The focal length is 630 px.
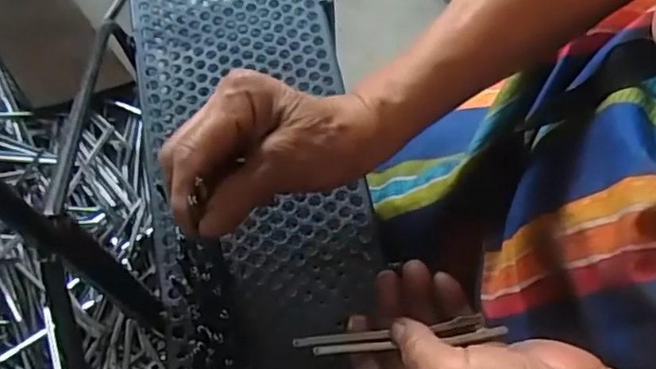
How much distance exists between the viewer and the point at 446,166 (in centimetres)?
47.8

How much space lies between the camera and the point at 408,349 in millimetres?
322

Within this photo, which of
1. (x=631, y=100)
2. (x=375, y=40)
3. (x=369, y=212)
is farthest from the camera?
(x=375, y=40)

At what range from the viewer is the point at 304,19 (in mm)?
475

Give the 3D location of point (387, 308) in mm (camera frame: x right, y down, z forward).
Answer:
(34, 71, 357)

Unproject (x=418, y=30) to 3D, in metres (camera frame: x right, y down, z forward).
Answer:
(0.174, -0.297, 1.214)

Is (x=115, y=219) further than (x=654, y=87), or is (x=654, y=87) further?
(x=115, y=219)

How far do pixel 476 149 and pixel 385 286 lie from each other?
6.07 inches

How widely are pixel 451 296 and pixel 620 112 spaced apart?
0.442 feet

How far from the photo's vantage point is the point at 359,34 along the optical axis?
1.187 metres

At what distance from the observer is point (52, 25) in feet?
1.787

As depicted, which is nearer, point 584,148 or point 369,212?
point 584,148

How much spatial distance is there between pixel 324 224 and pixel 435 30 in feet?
0.458

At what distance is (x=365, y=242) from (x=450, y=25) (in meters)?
0.144

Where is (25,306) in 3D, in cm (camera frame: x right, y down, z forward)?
(-20.1, 8.1, 41.8)

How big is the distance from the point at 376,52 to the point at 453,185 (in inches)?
29.51

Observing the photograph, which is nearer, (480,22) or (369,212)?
(480,22)

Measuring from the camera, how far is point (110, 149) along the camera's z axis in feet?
1.679

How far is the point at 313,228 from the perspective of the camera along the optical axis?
40.7 cm

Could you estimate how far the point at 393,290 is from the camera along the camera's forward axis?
35.7 cm

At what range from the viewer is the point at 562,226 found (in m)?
0.362

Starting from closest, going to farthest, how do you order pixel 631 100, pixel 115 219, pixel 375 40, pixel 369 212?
pixel 631 100 < pixel 369 212 < pixel 115 219 < pixel 375 40

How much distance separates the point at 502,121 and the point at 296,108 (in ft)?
0.663
